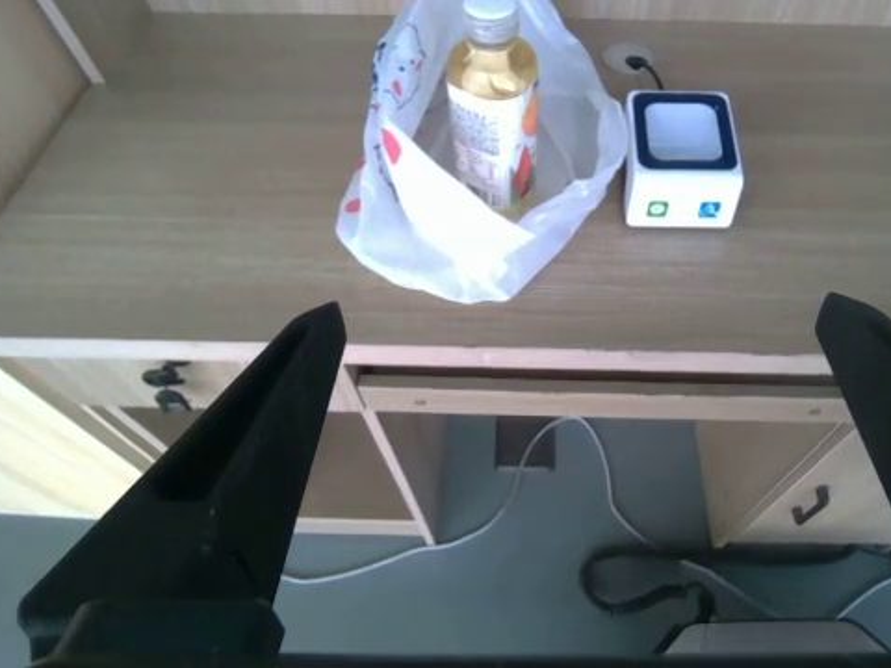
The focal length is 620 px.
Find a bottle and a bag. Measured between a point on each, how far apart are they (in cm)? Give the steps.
Bottle: at (494, 58), depth ≈ 43.6 cm
Bag: at (420, 231), depth ≈ 47.0 cm
Difference across the image ≈ 13.1 cm
Depth difference = 47.0 - 43.6 = 3.4 cm
Distance = √(difference across the image² + depth difference²) = √(13.1² + 3.4²) = 13.5 cm
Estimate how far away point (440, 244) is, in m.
0.462
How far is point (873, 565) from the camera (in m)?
1.087
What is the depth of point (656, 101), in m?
0.544
